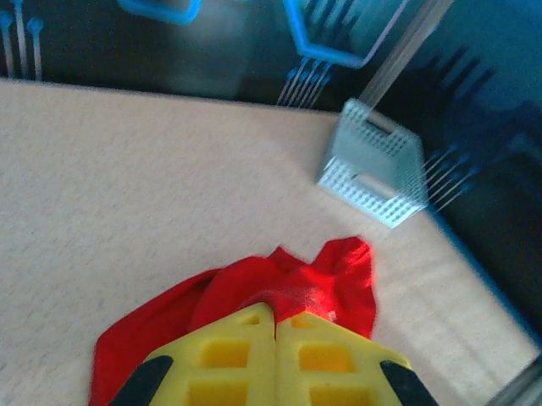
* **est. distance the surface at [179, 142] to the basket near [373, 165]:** 48.0 centimetres
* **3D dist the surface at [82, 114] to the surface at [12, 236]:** 24.7 centimetres
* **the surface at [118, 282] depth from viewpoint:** 38.6 centimetres
